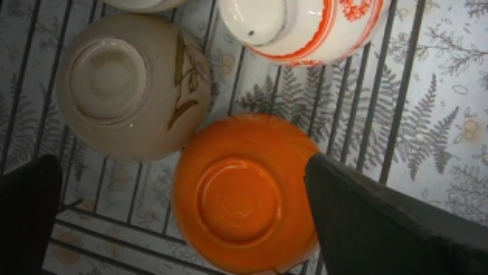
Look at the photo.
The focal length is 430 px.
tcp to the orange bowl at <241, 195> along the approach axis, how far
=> approx. 0.047 m
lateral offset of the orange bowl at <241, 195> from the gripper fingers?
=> right: 0.035 m
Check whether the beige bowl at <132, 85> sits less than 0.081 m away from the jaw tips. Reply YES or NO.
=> NO
